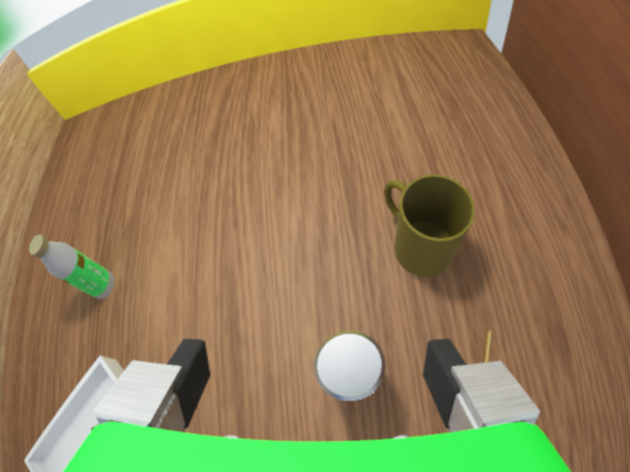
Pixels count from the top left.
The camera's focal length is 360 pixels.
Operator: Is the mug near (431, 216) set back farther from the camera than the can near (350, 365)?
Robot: yes
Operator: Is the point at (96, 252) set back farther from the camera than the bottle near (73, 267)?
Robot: yes
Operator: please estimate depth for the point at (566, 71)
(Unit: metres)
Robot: approx. 0.529 m
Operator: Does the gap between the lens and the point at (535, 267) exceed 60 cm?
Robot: no
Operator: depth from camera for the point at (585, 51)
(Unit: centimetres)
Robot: approx. 45.3 cm
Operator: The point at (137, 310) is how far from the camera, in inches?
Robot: approx. 19.5 in
